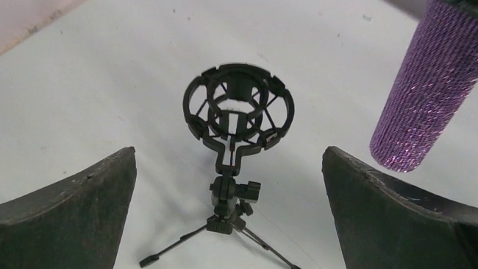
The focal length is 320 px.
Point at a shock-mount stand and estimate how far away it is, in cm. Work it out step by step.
Position in the image: (240, 78)
Edge pixels: (227, 234), (240, 64)
Size in the image = sqrt((240 - 227)**2 + (234 - 64)**2) = 170 px
True size ~ 15.1 cm
Distance from the camera = focal length * true size / size in the image = 320 * 15.1 / 170 = 28.4 cm
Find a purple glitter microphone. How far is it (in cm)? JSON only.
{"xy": [456, 44], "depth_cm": 15.1}
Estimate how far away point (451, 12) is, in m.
0.146
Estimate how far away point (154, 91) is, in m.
0.487
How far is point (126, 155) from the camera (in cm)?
13.7
